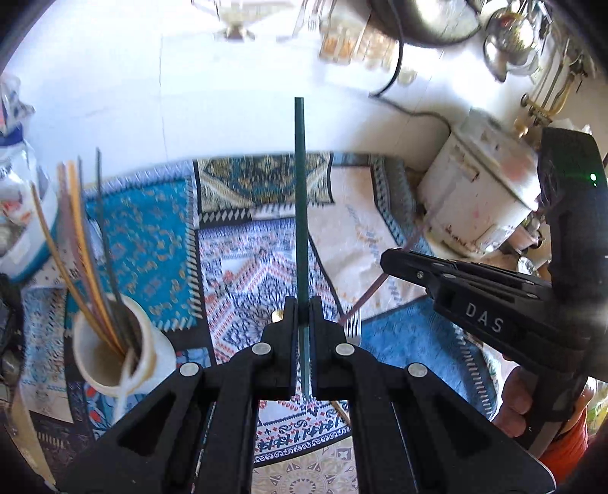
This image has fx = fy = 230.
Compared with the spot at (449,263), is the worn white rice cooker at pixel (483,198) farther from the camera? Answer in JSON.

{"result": true}

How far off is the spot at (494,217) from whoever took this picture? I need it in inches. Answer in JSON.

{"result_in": 12.7}

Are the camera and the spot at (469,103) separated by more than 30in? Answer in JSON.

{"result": false}

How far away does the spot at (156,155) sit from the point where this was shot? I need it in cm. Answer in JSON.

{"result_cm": 29.7}

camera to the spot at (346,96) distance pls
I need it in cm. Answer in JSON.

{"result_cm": 32.0}

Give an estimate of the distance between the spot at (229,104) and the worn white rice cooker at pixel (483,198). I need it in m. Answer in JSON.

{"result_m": 0.443}

